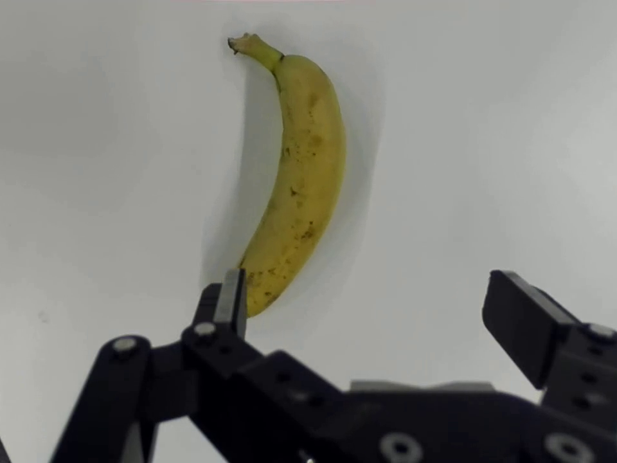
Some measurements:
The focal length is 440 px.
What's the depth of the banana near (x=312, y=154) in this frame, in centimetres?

Looks like 25.2 cm.

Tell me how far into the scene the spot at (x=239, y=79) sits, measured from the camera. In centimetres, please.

That's 27.5 cm.

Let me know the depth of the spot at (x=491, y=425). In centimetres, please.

Roughly 8.2 cm from the viewpoint.

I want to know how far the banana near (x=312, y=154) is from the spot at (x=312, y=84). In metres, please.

Around 0.040 m.

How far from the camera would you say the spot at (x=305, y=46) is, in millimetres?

Roughly 273 mm from the viewpoint.

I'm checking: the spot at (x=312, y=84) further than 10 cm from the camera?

Yes.

